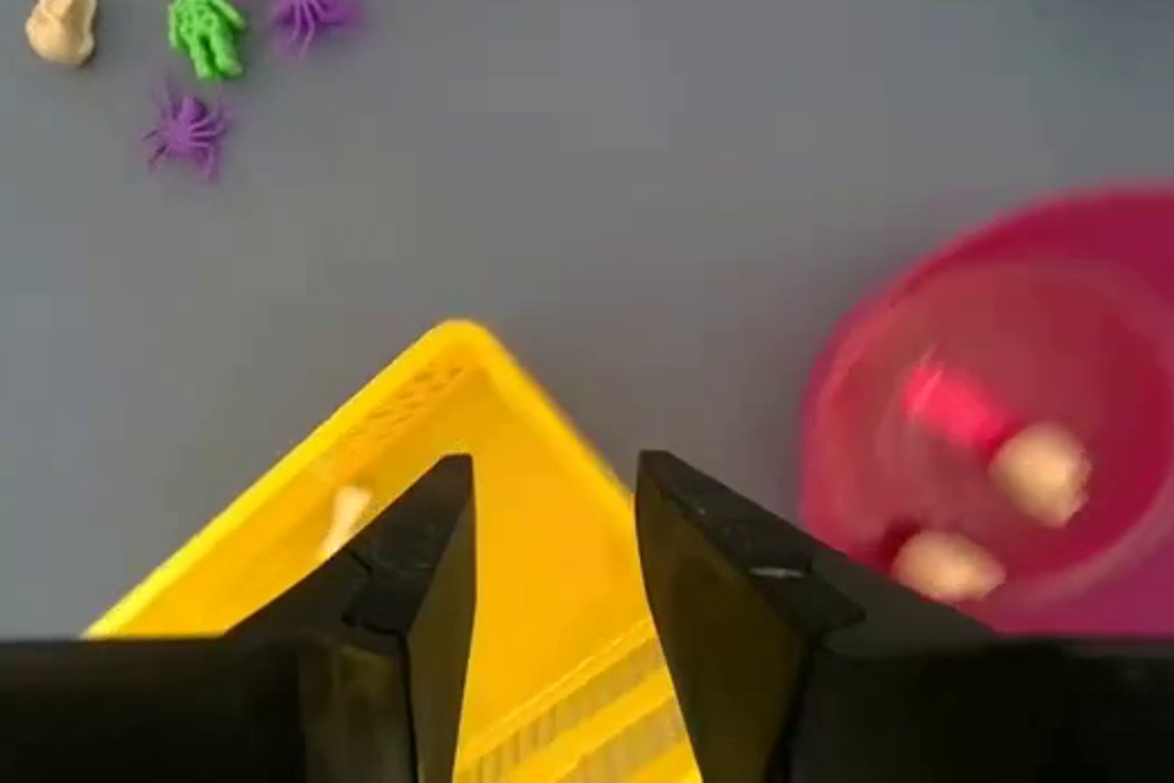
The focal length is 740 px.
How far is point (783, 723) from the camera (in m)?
0.065
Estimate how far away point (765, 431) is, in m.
0.199
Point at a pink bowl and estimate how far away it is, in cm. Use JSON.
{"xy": [1057, 306], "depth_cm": 18.2}
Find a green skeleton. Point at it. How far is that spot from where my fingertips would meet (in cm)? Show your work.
Where the fingertips would meet: pixel (555, 498), depth ~ 10.9 cm
Green skeleton: pixel (206, 23), depth ~ 19.6 cm
Ahead = object depth - fingertip depth = 19.6 - 10.9 = 8.7 cm
Right of the fingertips ~ -8.4 cm
Down from the fingertips ~ -11.2 cm
Distance = sqrt(ahead**2 + right**2 + down**2) = sqrt(8.7**2 + (-8.4)**2 + (-11.2)**2) = 16.5 cm
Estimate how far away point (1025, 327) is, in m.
0.184
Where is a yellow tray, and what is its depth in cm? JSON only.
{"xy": [568, 707], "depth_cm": 20.5}
